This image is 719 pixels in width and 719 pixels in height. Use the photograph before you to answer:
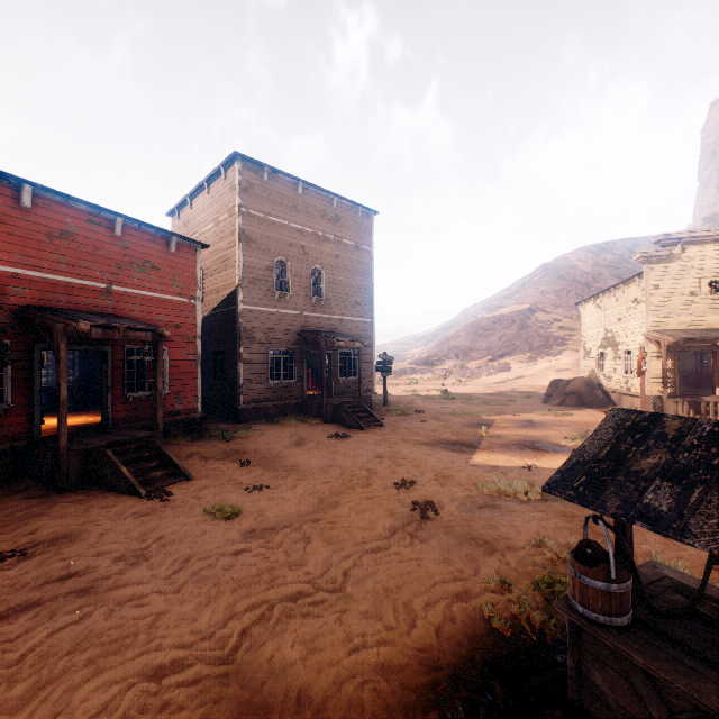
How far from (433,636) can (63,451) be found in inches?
322

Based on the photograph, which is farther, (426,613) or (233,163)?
(233,163)

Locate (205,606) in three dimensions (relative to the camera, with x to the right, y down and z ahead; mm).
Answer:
(-1749, 2792, 4070)

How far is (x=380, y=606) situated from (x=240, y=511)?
3538 millimetres

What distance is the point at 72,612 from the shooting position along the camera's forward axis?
13.0ft

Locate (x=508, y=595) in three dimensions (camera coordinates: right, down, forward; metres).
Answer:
(1.70, 2.70, 4.10)

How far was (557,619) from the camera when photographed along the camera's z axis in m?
3.88

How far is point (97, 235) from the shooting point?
395 inches

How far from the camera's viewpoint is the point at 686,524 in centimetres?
208

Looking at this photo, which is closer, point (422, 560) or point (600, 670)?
point (600, 670)

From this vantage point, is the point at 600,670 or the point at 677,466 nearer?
the point at 677,466

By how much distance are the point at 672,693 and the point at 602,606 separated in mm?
526

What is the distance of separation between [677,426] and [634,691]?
1905 millimetres

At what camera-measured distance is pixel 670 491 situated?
2.31 meters

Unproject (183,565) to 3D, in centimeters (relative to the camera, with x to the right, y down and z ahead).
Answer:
(-239, 281, 489)

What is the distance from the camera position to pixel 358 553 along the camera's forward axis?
5.12 metres

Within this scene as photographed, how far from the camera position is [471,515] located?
6352 mm

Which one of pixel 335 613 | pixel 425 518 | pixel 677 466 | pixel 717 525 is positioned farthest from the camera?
pixel 425 518

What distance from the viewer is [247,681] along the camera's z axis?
3.12m

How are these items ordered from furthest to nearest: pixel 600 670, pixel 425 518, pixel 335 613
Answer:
pixel 425 518 → pixel 335 613 → pixel 600 670

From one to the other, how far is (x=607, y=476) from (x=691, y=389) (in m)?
25.1

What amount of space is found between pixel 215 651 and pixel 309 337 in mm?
13074

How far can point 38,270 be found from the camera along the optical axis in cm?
882
